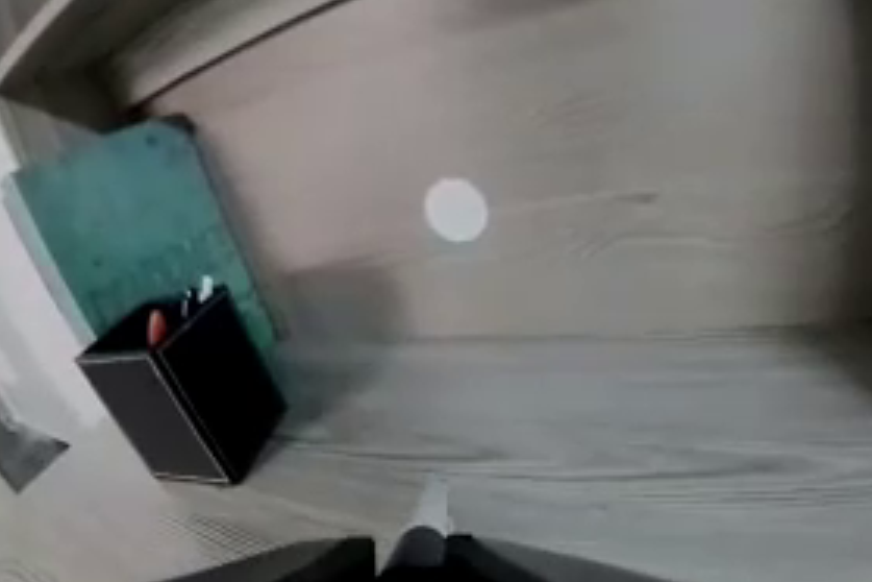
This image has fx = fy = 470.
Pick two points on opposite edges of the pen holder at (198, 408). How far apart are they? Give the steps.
Actual span ≈ 11.2 cm
Edges: (128, 434), (256, 348)
Span in the image = √((256 - 128)² + (434 - 348)²) = 154 px
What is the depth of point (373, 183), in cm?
36.1
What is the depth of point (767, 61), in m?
0.212
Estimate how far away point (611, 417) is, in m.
0.275
